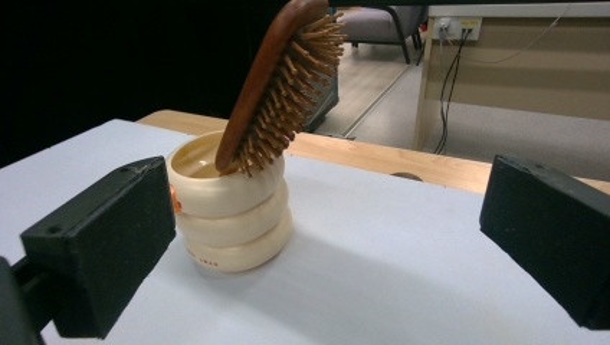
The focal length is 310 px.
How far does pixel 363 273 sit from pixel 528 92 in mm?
1365

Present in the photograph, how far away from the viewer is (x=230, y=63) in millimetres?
1392

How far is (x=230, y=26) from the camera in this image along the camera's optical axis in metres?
1.291

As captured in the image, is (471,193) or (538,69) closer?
(471,193)

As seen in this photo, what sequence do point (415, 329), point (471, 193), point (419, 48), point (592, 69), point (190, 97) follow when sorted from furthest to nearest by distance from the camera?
point (419, 48), point (190, 97), point (592, 69), point (471, 193), point (415, 329)

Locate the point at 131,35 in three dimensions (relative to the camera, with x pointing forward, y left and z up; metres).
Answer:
(1.207, 0.672, 0.532)

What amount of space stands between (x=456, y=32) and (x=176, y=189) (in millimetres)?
1380

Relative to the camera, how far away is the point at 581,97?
3.871 ft

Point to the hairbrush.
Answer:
(276, 82)

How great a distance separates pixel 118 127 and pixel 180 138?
0.501 feet

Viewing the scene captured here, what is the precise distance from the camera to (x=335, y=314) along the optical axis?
238 mm

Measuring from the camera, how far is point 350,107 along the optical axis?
233.2 cm

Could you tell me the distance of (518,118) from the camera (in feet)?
6.114

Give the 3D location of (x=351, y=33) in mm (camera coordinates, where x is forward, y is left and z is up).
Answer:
(3167, -479, 1405)

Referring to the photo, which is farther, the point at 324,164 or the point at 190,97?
the point at 190,97

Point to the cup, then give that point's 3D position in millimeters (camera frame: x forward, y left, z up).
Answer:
[229, 206], at (234, 56, -26)

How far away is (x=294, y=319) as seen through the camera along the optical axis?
0.779ft

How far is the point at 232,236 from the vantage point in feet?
0.821

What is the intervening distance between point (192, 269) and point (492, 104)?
4.726 ft
